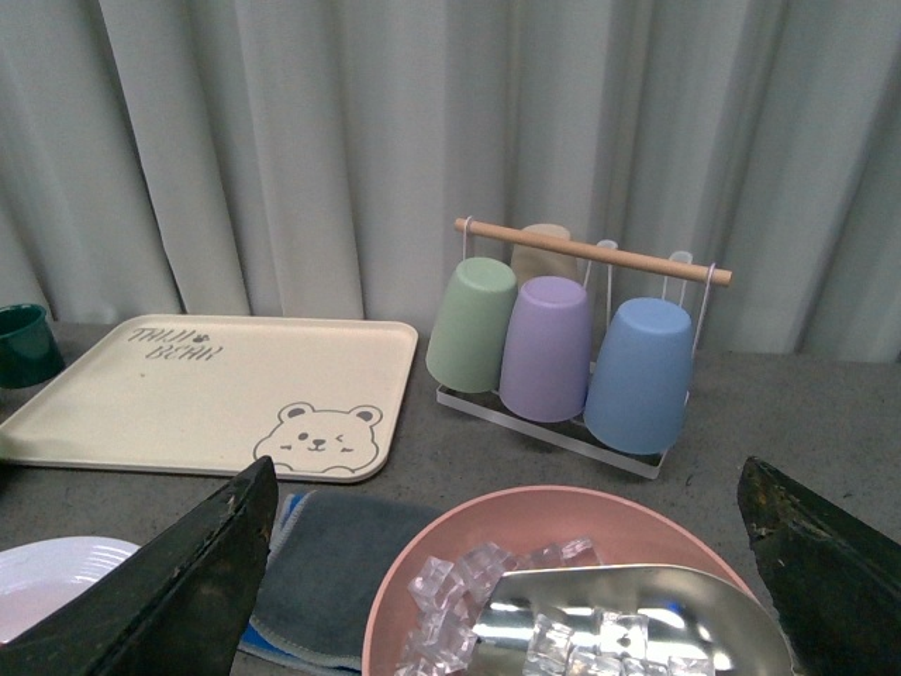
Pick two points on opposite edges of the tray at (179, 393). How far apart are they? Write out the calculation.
Actual size ≈ 38.9 cm
Edge pixels: (39, 391), (400, 403)
Size in pixels = √((400 − 39)² + (403 − 391)²) = 361 px
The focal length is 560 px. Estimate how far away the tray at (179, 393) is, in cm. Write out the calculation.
Distance = focal length × actual size ÷ size in pixels = 560 × 38.9 ÷ 361 = 60.3 cm
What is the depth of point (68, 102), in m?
0.569
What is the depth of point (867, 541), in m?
0.076
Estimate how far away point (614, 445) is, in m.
0.444
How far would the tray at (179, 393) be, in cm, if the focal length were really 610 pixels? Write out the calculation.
Distance = focal length × actual size ÷ size in pixels = 610 × 38.9 ÷ 361 = 65.7 cm
